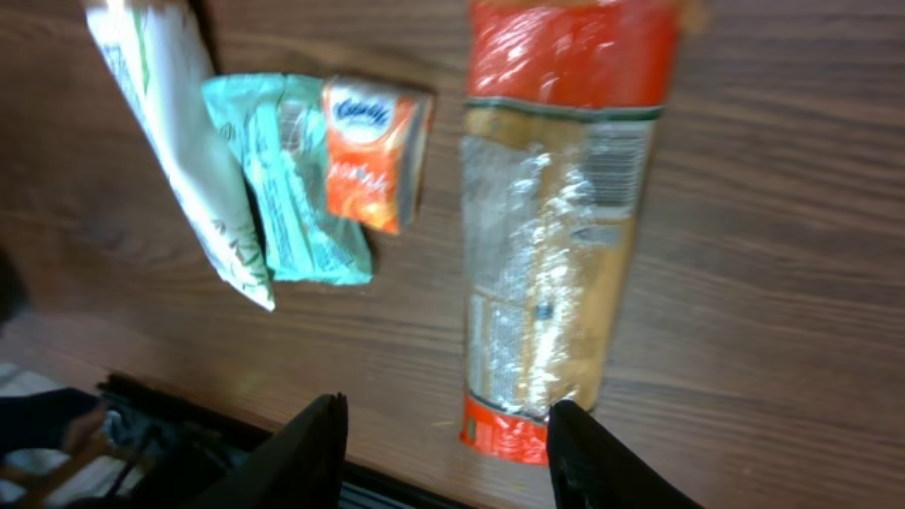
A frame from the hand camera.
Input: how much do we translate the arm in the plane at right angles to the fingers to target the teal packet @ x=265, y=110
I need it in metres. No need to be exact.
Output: left by 0.10 metres / up by 0.04 metres
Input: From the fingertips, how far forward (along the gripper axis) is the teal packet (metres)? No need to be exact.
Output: about 0.18 metres
